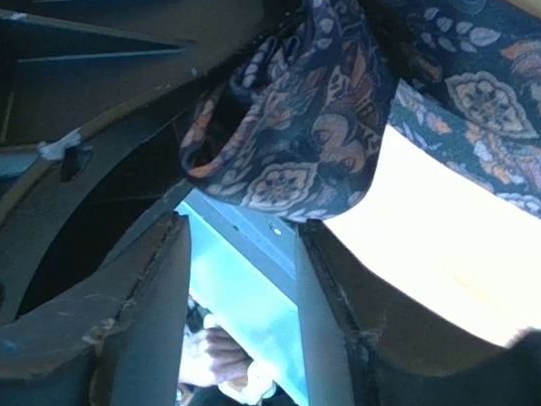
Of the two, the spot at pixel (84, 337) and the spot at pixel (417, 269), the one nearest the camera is the spot at pixel (84, 337).
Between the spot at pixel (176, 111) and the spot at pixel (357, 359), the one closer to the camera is the spot at pixel (357, 359).
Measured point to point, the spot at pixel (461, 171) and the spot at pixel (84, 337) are 0.130 meters apart.
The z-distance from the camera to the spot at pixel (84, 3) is 0.164 meters.
